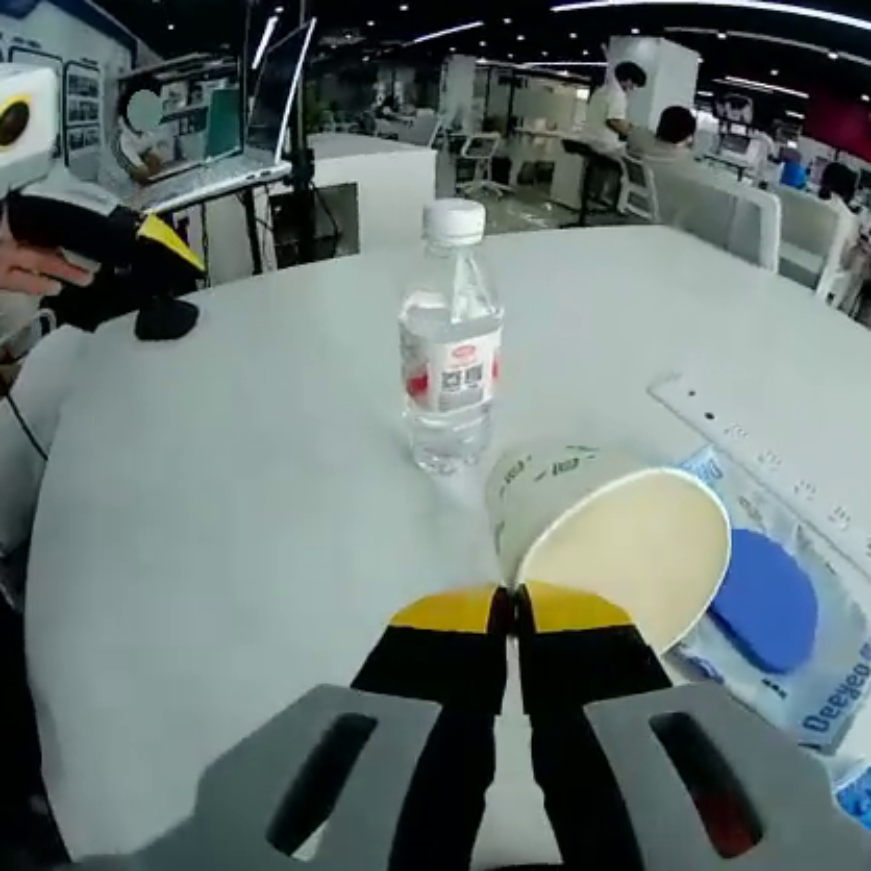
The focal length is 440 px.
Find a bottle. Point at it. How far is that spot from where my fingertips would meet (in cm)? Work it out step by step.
Where the fingertips would meet: at (540, 568), depth ≈ 12.8 cm
Bottle: at (449, 311), depth ≈ 22.8 cm
Forward = object depth − fingertip depth = 22.8 − 12.8 = 10.0 cm
Right of the fingertips ≈ -4.0 cm
Down from the fingertips ≈ -9.5 cm
Distance = √(forward² + right² + down²) = √(10.0² + (-4.0)² + (-9.5)²) = 14.4 cm
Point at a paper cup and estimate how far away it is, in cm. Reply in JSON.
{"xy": [615, 526], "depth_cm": 11.7}
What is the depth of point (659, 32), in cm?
398.4
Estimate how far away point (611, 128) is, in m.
2.875
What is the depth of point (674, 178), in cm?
96.6
